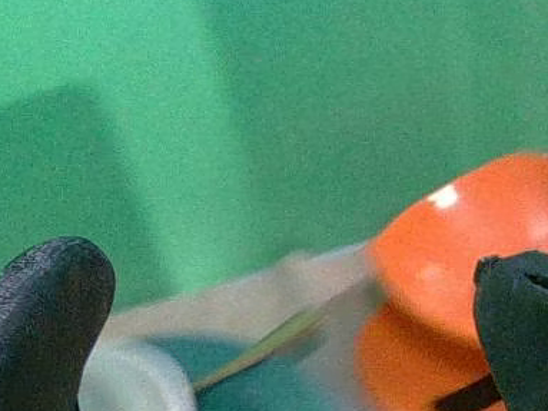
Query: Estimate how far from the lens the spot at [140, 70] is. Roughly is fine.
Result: 39 centimetres.
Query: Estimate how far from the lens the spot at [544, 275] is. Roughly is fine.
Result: 9 centimetres.
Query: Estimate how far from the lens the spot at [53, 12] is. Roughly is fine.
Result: 37 centimetres.
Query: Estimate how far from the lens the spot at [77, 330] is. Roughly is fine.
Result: 9 centimetres.
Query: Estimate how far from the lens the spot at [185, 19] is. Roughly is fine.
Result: 38 centimetres.
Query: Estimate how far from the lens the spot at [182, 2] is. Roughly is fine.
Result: 38 centimetres.
